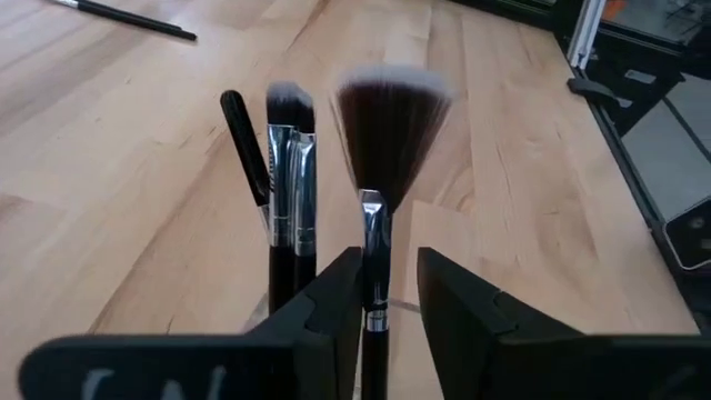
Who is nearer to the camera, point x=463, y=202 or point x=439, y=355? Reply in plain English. Of the two, point x=463, y=202 and point x=439, y=355, the one nearest the camera is point x=439, y=355.
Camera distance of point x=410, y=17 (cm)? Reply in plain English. Seen from the camera, point x=410, y=17 lies at a depth of 45.6 centimetres.
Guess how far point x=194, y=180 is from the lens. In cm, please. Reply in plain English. Seen from the camera, point x=194, y=180 lies at a depth of 21.7 centimetres.
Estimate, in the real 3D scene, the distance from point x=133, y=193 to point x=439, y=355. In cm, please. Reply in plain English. The segment joining point x=133, y=193 and point x=439, y=355 has a length of 19.1 centimetres.
